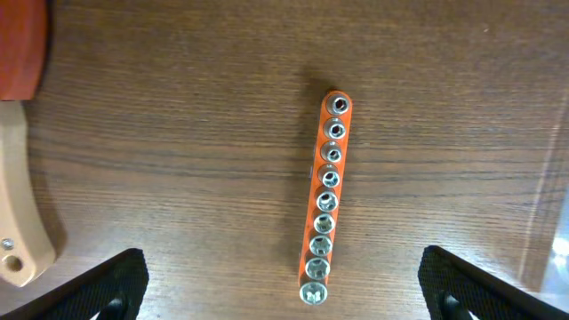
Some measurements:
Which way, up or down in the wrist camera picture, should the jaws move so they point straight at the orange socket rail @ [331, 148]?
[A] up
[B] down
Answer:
A
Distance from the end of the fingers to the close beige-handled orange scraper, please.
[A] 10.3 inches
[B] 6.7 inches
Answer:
B
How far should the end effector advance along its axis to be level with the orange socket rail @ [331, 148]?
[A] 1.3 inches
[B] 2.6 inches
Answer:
B
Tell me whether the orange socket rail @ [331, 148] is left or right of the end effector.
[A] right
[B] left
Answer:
A
